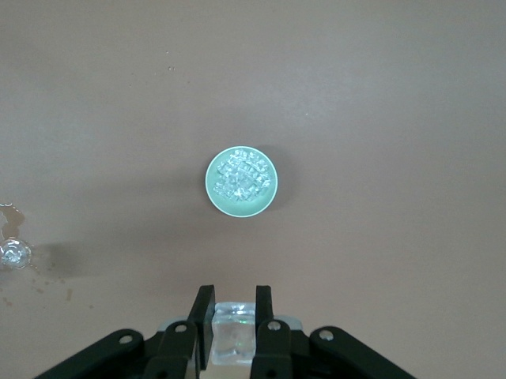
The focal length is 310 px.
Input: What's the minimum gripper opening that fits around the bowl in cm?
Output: approximately 13.7 cm
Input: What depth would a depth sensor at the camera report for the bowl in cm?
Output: approximately 59.5 cm
